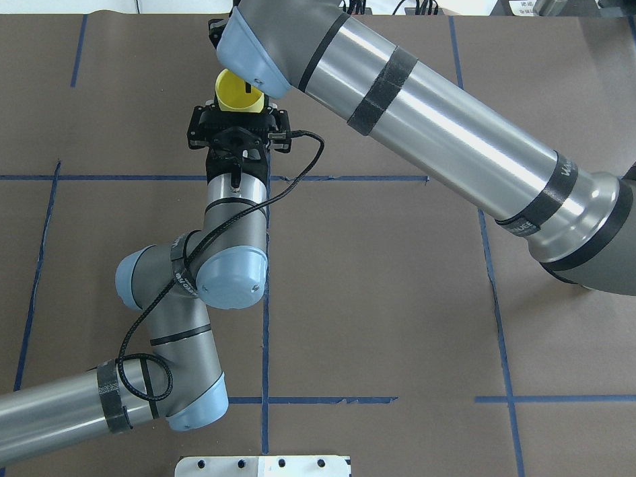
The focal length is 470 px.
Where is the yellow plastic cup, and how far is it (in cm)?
(231, 93), 63.6 cm
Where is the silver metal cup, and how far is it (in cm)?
(547, 4), 107.6 cm
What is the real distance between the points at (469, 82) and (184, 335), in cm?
79.2
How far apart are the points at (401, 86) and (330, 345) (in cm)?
50.7
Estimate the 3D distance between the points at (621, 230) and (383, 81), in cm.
22.4
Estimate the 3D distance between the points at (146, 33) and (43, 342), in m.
0.667
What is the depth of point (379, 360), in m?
0.784
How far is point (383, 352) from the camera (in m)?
0.787
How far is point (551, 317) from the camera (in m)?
0.810
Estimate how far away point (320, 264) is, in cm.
83.6
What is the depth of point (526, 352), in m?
0.789
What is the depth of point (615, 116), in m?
0.948
